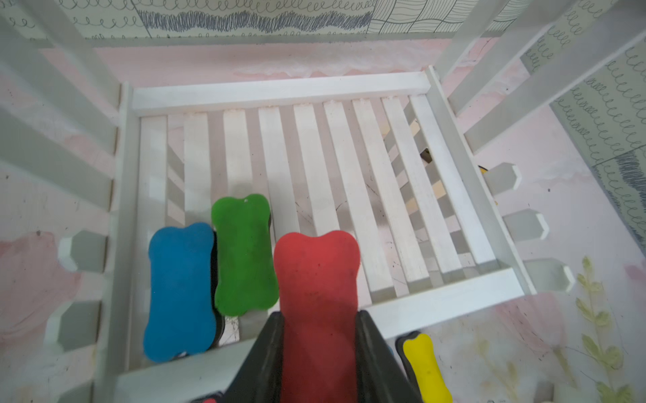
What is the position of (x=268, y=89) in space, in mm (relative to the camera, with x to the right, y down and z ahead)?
(-45, -90, 203)

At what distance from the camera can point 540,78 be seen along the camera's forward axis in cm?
14.9

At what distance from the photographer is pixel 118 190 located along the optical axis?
0.15m

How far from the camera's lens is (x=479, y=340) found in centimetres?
29.2

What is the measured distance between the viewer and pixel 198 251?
14.2cm

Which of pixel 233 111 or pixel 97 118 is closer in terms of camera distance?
pixel 97 118

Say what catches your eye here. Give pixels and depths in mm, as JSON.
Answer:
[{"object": "red eraser", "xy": [316, 272], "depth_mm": 93}, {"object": "blue eraser", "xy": [180, 289], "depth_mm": 133}, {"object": "shelf", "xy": [279, 92], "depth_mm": 204}, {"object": "green eraser", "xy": [245, 254], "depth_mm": 143}]

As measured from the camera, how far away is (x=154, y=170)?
0.572 ft

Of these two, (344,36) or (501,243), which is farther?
(344,36)

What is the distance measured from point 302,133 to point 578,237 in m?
0.48

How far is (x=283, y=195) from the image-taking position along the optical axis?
0.18m

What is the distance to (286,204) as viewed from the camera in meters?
0.18

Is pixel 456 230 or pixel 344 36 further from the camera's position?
pixel 344 36

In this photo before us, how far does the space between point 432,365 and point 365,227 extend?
19.7 cm

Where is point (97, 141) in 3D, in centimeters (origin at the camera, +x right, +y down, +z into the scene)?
(-14.4, -3.3, 14.7)

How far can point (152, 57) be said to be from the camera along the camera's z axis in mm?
368

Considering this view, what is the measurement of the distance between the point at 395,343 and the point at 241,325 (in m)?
0.21

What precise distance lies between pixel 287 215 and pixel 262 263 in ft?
0.14
